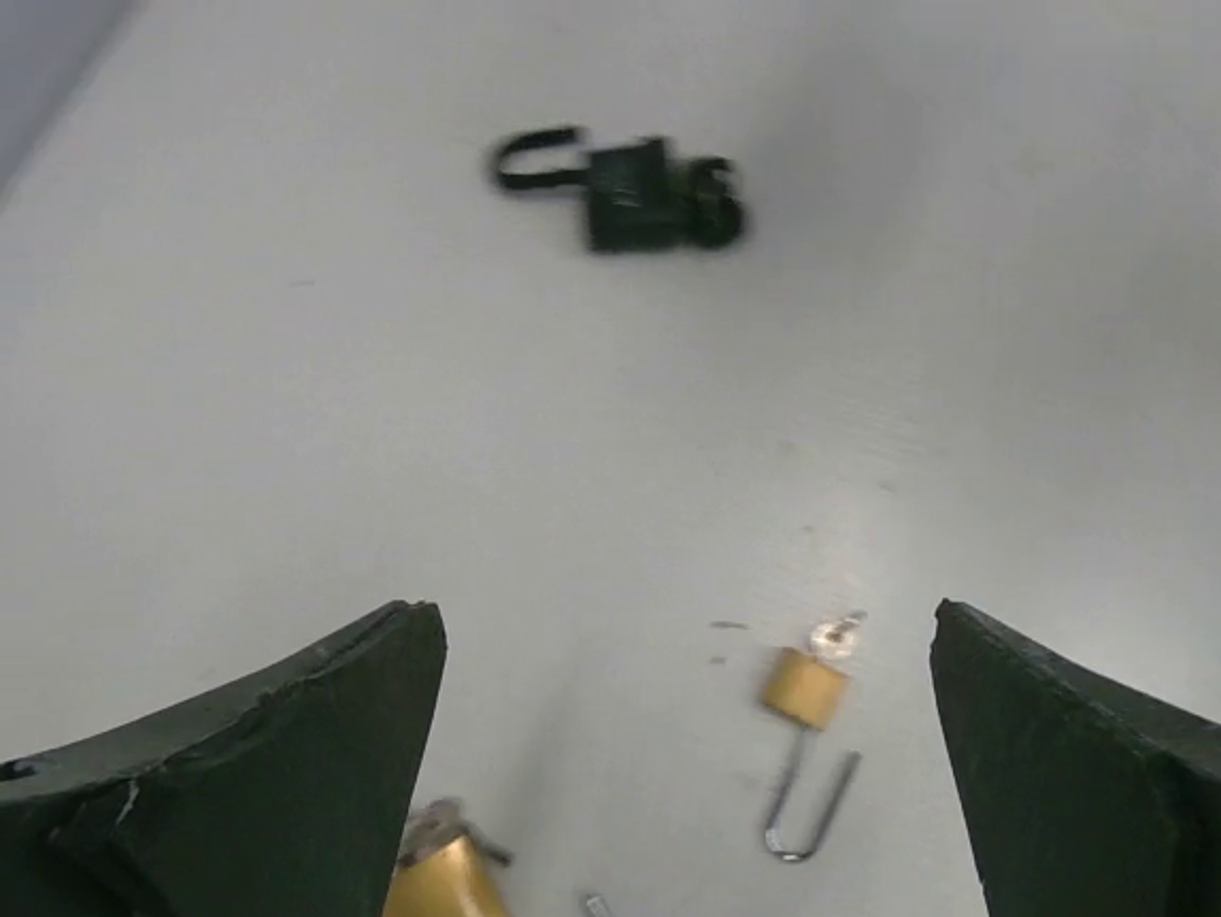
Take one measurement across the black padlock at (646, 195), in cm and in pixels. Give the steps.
Actual span ~ 13.4 cm
Endpoints: (494, 180), (742, 206)
Span in the image = sqrt((742 - 494)**2 + (206 - 180)**2) = 249 px
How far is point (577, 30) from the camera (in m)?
0.483
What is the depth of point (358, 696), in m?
0.113
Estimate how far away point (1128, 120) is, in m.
0.443
